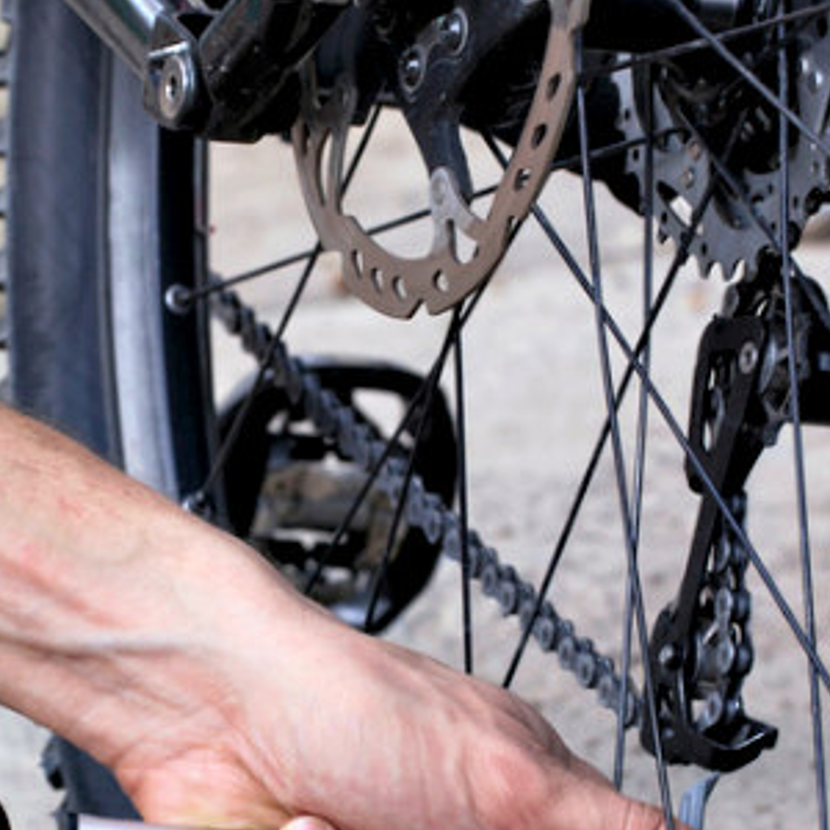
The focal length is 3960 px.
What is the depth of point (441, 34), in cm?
91.7
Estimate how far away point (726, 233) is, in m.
0.928
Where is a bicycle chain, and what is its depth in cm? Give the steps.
Pixel: (435, 518)
Edges: (214, 297), (646, 723)
Size in the image = √((646 - 214)² + (723 - 297)²) = 607 px
True size ≈ 16.3 cm
Distance from the camera = focal length × true size / size in the image = 3960 × 16.3 / 607 = 106.3 cm
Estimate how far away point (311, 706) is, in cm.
87.2
